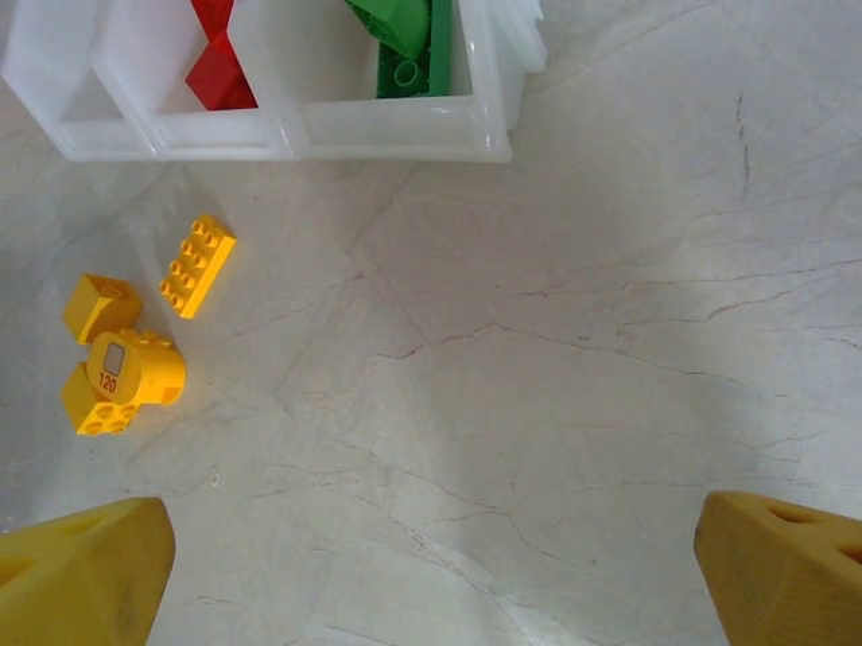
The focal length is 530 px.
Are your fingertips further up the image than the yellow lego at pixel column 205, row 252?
No.
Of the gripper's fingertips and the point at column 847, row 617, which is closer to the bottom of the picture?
The point at column 847, row 617.
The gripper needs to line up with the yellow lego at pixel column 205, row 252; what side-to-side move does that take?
Left: 144 millimetres.
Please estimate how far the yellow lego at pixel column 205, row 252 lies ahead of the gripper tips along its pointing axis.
258 millimetres.
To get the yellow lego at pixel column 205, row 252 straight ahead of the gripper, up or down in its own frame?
Down.
